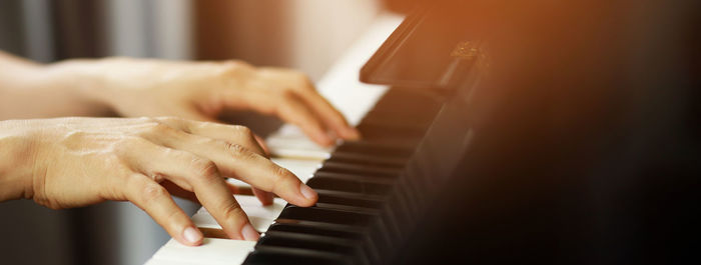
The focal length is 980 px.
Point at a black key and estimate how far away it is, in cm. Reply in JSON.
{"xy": [327, 215], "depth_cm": 82.7}
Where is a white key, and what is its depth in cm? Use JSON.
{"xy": [249, 208], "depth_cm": 87.6}
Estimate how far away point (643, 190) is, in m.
0.88
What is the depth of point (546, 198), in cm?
87.4
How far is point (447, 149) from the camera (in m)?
0.95
